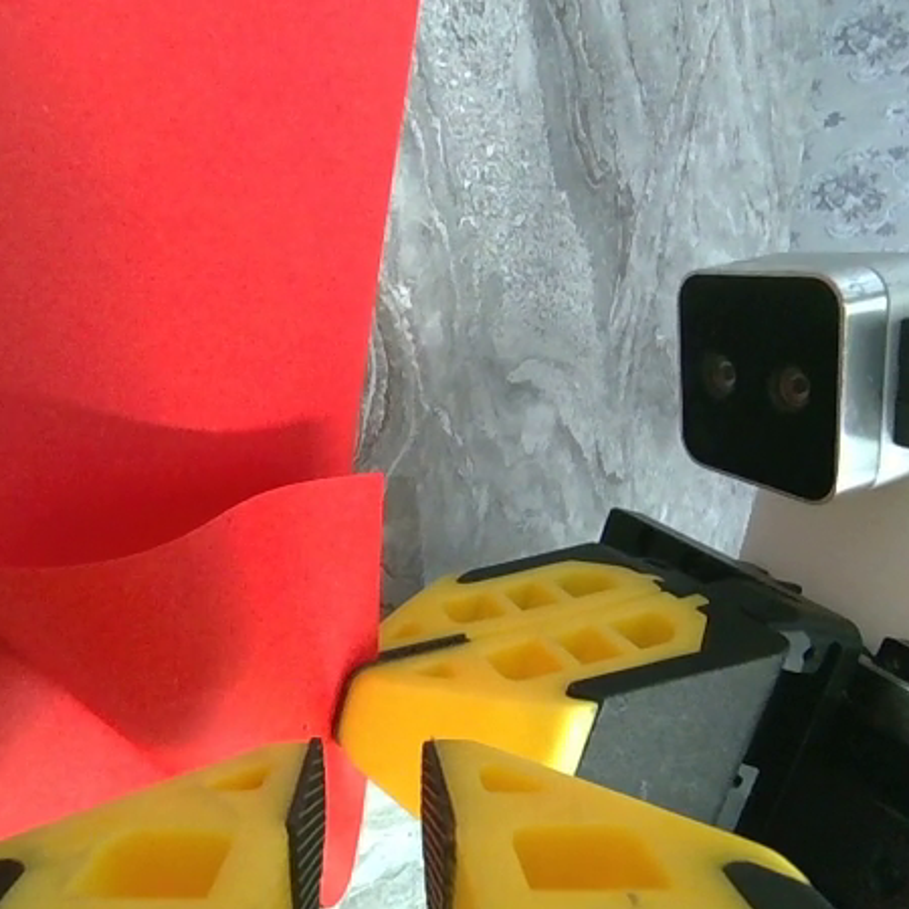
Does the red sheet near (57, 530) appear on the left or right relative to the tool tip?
left
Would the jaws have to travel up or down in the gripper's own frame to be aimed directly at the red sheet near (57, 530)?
Up
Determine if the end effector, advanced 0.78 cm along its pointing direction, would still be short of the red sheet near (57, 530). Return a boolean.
True
